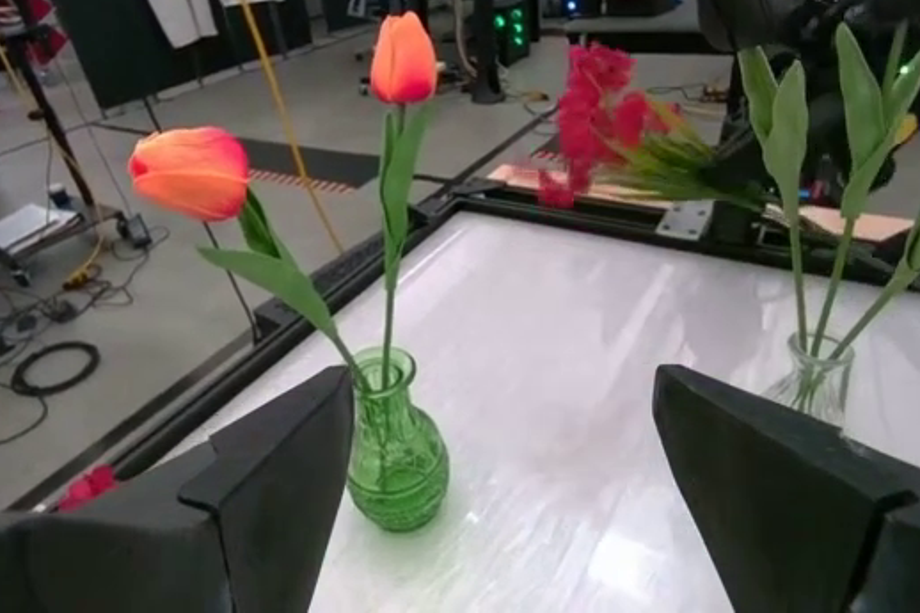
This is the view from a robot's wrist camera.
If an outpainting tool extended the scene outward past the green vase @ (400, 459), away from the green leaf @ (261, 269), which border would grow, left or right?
right
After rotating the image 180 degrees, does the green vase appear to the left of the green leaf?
yes
